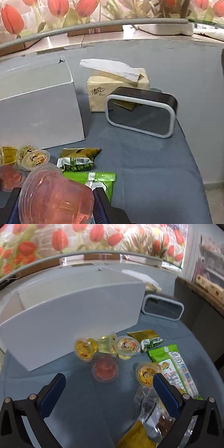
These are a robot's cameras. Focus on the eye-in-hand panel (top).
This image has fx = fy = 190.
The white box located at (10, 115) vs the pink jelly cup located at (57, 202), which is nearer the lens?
The pink jelly cup.
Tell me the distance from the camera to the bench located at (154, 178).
28 cm.
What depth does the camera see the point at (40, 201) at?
9 cm.
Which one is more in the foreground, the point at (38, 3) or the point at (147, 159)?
The point at (147, 159).
